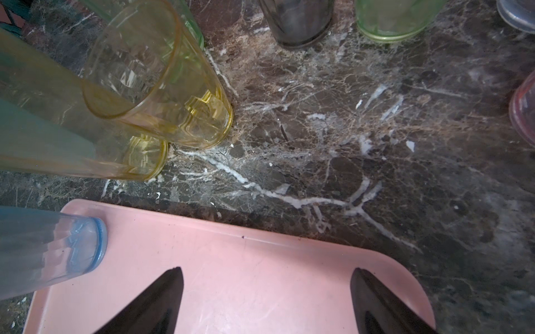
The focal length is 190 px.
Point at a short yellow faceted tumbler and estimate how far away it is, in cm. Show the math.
Location: (162, 93)
Opposite edges: (109, 119), (202, 54)
Apparent size = √((202 - 109)² + (119 - 54)²) = 113 px
Actual size ≈ 7.0 cm
Depth = focal length · actual size / apparent size = 190 · 7.0 / 113 = 11.8 cm
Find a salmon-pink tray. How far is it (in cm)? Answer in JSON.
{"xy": [266, 282], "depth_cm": 15.2}
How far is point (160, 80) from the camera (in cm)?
10.6
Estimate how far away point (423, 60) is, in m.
0.151
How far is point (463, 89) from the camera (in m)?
0.138
